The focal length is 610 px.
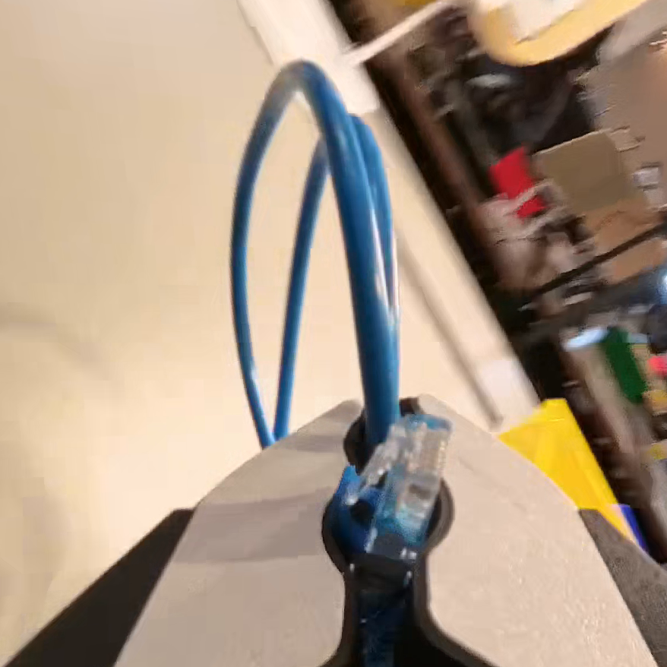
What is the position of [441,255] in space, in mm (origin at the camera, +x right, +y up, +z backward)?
(128, 80, -713)

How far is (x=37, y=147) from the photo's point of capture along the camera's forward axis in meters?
0.302

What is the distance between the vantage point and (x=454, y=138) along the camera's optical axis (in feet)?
5.997

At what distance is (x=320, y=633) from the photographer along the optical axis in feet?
0.228

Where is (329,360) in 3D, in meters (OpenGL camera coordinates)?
(0.000, -0.022, -0.413)

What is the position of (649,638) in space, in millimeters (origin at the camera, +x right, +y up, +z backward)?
(38, -37, -65)

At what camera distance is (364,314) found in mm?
104

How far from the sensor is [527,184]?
207.5cm

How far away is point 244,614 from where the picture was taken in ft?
0.240

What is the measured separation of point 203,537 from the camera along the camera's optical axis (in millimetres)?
88

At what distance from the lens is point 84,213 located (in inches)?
11.94

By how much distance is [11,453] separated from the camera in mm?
217
